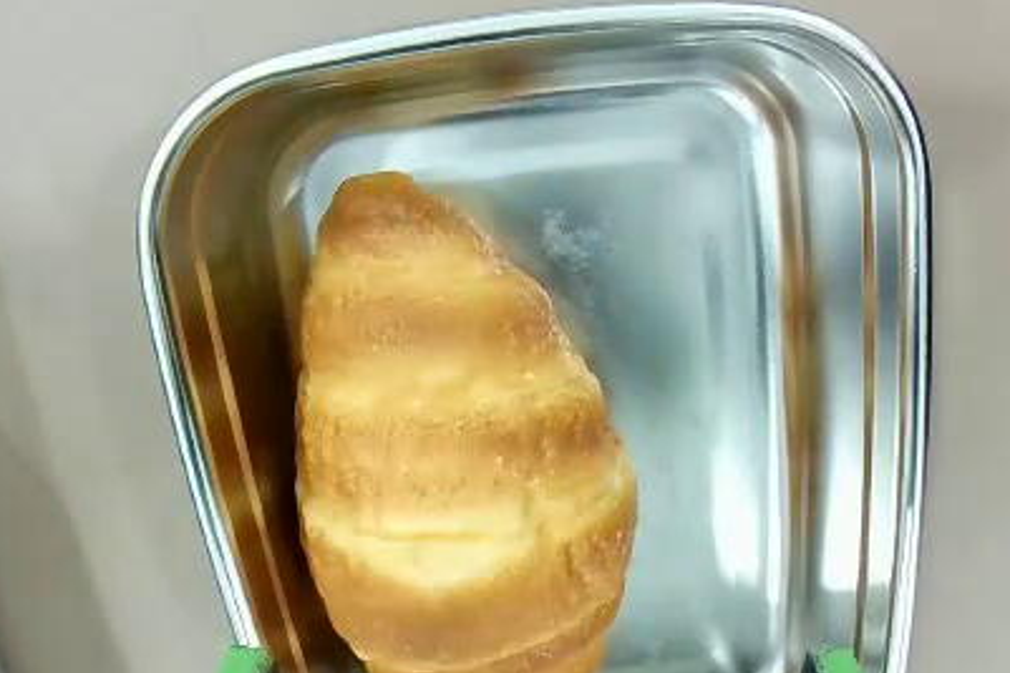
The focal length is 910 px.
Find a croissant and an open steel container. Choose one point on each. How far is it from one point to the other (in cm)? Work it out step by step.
Croissant: pixel (462, 510), depth ≈ 16.1 cm
Open steel container: pixel (837, 424), depth ≈ 18.1 cm
Offset in the image plane ≈ 7.7 cm
Depth offset = 18.1 − 16.1 = 2.0 cm
Total distance = √(offset in the image plane² + depth offset²) = √(7.7² + 2.0²) = 8.0 cm
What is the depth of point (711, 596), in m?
0.22
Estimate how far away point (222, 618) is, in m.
0.22
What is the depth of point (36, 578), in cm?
22.0
